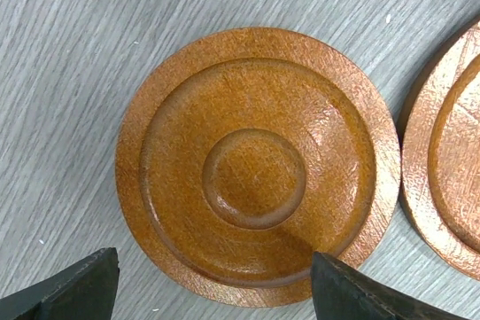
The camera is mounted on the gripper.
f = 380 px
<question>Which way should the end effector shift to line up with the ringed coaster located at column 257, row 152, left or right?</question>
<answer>right</answer>
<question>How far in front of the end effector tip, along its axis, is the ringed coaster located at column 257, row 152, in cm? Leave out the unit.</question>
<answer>3.2</answer>
